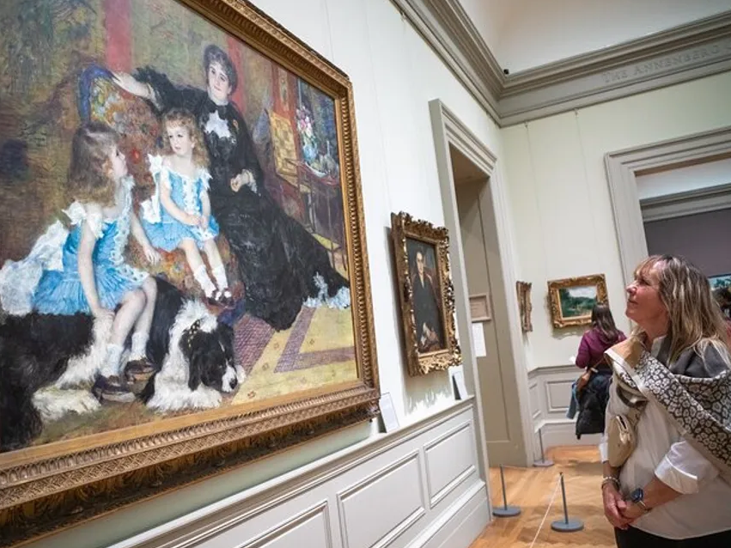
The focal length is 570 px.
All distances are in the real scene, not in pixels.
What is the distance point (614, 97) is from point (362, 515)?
27.5ft

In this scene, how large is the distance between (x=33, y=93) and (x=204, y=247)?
932mm

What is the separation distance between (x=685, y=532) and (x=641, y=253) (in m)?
7.52

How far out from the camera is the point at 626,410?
2494 millimetres

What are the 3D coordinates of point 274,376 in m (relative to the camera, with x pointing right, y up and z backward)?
(-0.47, -0.53, -2.96)

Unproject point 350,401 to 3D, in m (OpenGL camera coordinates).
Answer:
(-0.09, -0.79, -3.54)

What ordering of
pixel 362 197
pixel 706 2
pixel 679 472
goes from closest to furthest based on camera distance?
pixel 679 472
pixel 362 197
pixel 706 2

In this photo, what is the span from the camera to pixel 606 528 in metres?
5.45

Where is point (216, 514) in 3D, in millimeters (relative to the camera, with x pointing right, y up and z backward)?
(-649, -1041, -2464)

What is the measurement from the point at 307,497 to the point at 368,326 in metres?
1.18

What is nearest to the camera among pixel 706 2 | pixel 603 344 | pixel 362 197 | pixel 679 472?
pixel 679 472

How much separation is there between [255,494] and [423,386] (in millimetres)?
2524

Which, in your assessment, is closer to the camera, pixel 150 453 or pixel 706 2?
pixel 150 453

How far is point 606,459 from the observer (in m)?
2.66

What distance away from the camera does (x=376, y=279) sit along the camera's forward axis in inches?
172

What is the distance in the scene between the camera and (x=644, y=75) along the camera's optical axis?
9297 mm

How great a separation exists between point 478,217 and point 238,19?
6.23m

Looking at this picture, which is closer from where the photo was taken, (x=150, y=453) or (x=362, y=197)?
(x=150, y=453)

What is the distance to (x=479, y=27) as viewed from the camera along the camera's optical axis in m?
8.63

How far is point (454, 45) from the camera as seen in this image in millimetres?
7535

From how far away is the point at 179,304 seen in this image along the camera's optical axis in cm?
243

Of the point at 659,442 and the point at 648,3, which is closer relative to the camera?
the point at 659,442

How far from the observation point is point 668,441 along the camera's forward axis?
2.36 m
